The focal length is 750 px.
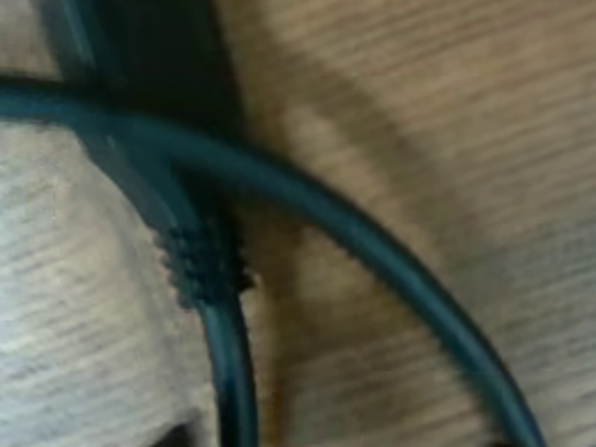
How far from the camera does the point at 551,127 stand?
0.103 m

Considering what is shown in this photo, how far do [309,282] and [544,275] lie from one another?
1.34 inches

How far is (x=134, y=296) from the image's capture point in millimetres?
109

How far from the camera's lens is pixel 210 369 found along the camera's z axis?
4.38 inches

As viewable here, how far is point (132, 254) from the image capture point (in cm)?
10.8

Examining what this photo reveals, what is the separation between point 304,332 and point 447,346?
21 mm

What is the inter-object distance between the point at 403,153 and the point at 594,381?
0.148 feet

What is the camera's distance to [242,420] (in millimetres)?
108

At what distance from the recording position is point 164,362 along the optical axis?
11.1cm

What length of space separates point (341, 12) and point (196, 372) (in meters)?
0.055

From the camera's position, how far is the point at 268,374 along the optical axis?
111 mm

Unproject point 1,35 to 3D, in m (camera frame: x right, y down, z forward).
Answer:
(-0.040, -0.026, 0.103)

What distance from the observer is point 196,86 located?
100 millimetres

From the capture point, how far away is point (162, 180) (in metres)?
0.101

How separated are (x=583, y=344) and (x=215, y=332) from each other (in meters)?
0.054

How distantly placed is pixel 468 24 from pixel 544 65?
0.48 inches

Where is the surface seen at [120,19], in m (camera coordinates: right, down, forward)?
(-0.023, -0.026, 0.097)

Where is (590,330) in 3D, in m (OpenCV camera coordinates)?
(0.043, 0.016, 0.108)
